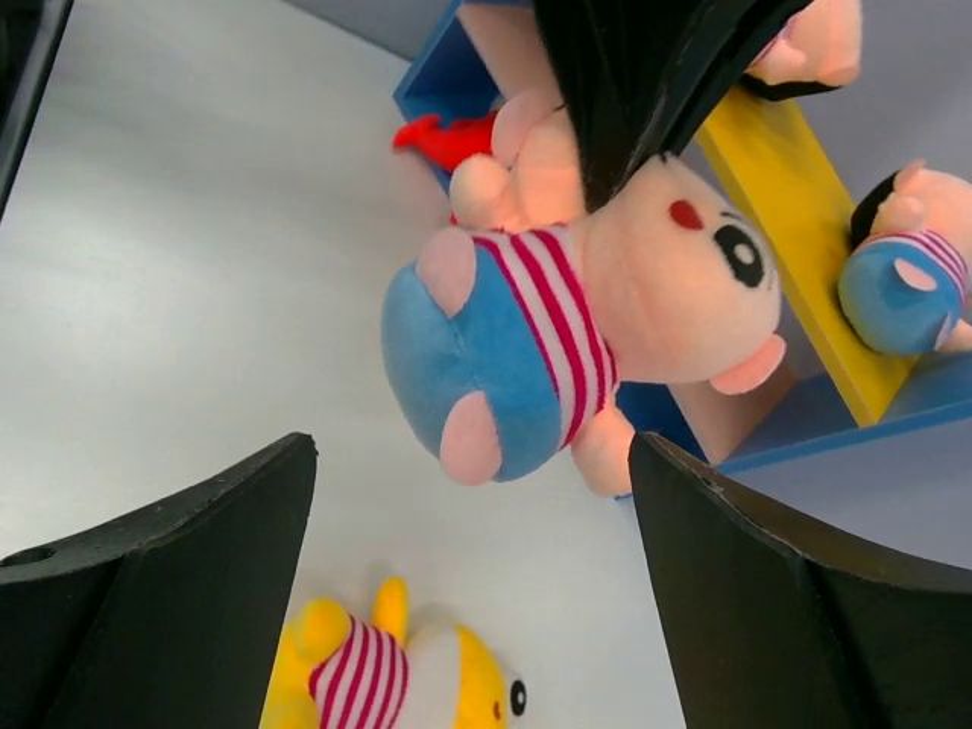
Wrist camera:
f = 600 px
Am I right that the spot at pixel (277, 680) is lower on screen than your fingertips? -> Yes.
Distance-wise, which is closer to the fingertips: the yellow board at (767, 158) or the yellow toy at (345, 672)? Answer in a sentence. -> Pretty sure it's the yellow toy.
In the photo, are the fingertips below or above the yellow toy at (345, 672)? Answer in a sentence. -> The fingertips appear above the yellow toy at (345, 672) in the photo.
